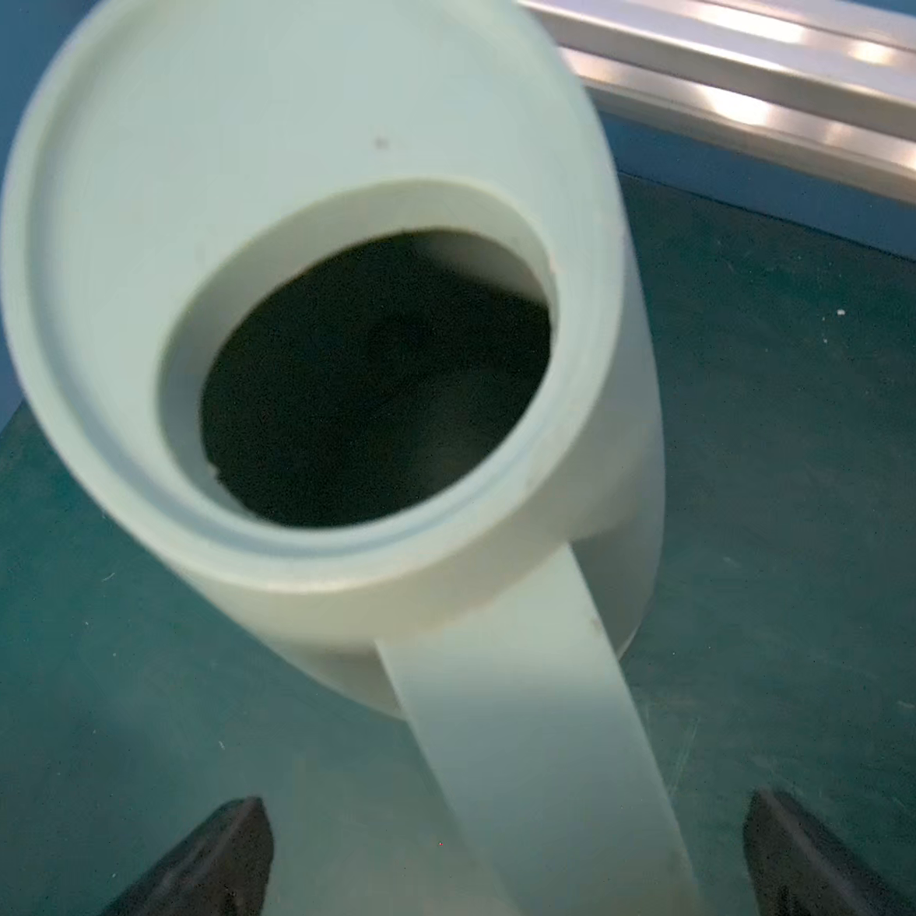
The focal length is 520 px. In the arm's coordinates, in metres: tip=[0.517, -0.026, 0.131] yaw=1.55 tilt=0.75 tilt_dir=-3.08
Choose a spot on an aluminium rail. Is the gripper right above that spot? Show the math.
Aluminium rail: at (904, 122)
Going straight down, the gripper lands at: (532, 714)
Offset right in the picture ≈ 0.133 m
Offset up in the picture ≈ 0.184 m
Picture right, in the arm's axes = (cos(yaw), sin(yaw)) = (cos(1.55), sin(1.55)) = (0.021, 1.000)
Picture up, in the arm's axes = (-sin(yaw), cos(yaw)) = (-1.000, 0.021)
Move = offset right · picture right + offset up · picture up = 0.133 · (0.021, 1.000) + 0.184 · (-1.000, 0.021) = (-0.181, 0.137) m
New position = tip + move = (0.517, -0.026) + (-0.181, 0.137) = (0.336, 0.111) m
Length of the move = √((-0.181)² + 0.137²) = 0.227 m
Lined up (within 0.02 m)? 0.227 ≥ 0.02, so no
